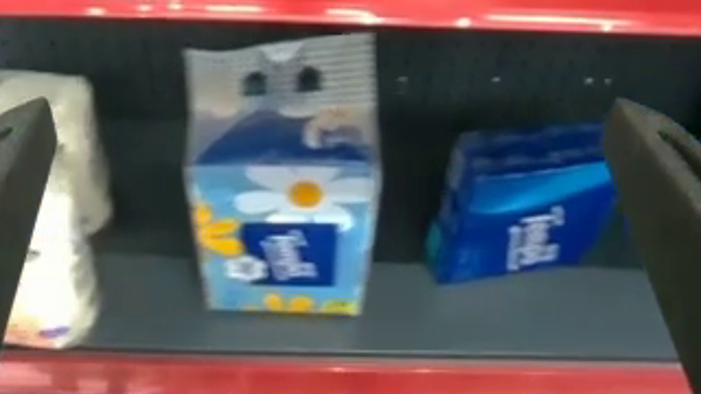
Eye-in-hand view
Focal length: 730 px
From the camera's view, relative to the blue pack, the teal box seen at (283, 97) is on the left.
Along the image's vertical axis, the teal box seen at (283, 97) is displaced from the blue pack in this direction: up.
